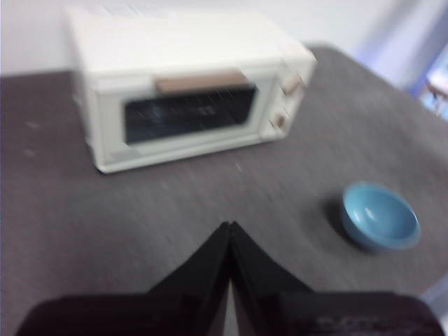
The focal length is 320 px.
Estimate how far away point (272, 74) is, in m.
0.521
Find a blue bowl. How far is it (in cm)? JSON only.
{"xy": [380, 220], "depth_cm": 54.7}
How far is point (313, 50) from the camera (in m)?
1.030
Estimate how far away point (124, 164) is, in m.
0.511
